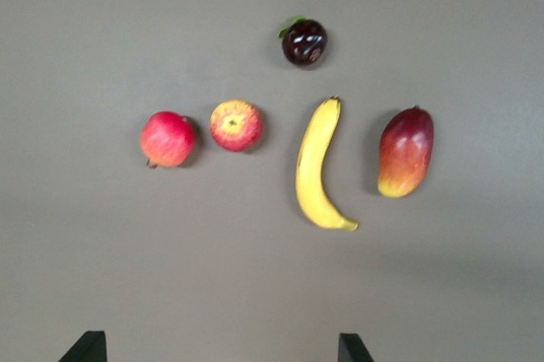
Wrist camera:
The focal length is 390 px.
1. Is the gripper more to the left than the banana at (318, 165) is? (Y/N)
Y
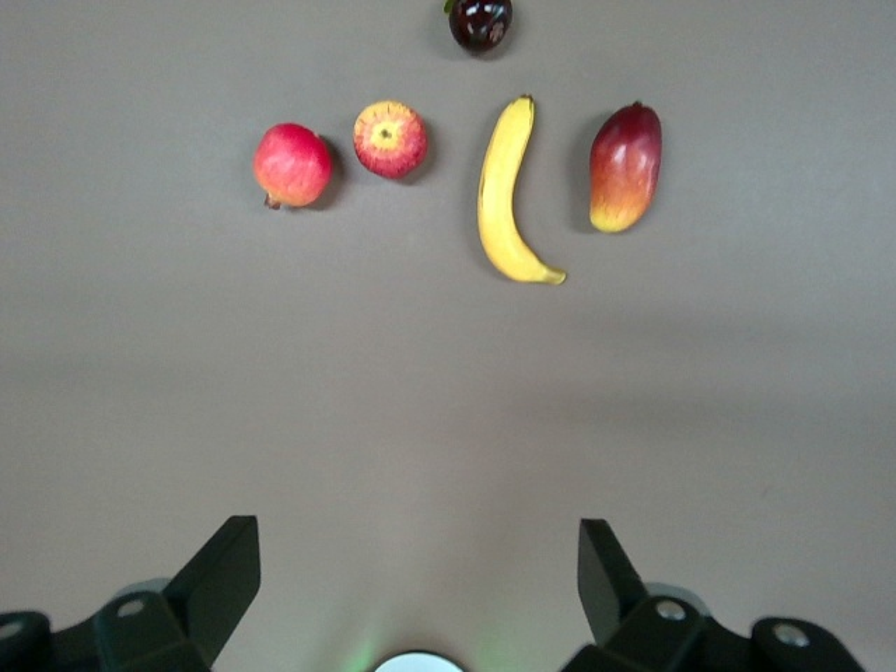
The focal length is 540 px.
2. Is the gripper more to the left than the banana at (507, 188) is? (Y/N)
Y
